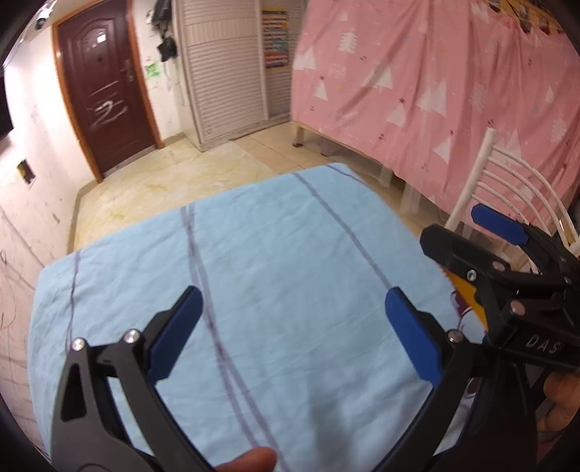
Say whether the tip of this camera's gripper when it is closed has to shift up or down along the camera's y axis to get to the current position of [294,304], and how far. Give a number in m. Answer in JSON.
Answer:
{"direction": "down", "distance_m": 0.032}

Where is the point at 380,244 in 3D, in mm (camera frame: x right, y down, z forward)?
(96, 17, 234)

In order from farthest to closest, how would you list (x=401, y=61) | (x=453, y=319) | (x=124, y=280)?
(x=401, y=61)
(x=124, y=280)
(x=453, y=319)

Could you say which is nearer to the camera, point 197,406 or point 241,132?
point 197,406

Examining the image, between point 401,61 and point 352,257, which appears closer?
point 352,257

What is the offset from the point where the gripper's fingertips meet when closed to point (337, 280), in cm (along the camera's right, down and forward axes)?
(4.2, 1.4, 7.6)

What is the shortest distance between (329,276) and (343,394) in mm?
112

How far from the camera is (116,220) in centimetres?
134.0

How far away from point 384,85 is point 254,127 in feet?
4.706

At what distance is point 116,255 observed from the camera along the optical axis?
0.221 metres

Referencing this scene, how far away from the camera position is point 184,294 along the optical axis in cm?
9.7

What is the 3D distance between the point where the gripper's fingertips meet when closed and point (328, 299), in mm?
76

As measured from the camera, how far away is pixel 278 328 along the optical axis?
6.92 inches

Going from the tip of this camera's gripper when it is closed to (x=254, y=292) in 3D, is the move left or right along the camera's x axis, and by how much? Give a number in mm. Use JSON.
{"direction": "left", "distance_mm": 36}

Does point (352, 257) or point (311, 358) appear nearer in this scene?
point (311, 358)

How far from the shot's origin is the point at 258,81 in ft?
5.941

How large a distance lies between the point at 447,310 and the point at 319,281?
0.450 ft

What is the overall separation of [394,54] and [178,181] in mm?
1792

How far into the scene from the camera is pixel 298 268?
0.713 ft

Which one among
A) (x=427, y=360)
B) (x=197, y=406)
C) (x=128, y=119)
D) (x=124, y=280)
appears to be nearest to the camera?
(x=427, y=360)

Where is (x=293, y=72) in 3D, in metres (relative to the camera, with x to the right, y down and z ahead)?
(0.001, -1.210, 1.424)

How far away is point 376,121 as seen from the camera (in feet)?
3.898

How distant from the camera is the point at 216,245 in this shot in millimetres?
236

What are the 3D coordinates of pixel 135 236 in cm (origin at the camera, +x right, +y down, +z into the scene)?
(-20.8, 1.0, 24.1)

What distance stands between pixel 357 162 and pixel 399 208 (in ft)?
1.600

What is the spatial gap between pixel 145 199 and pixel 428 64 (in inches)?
83.83

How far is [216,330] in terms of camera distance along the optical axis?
17.3 centimetres
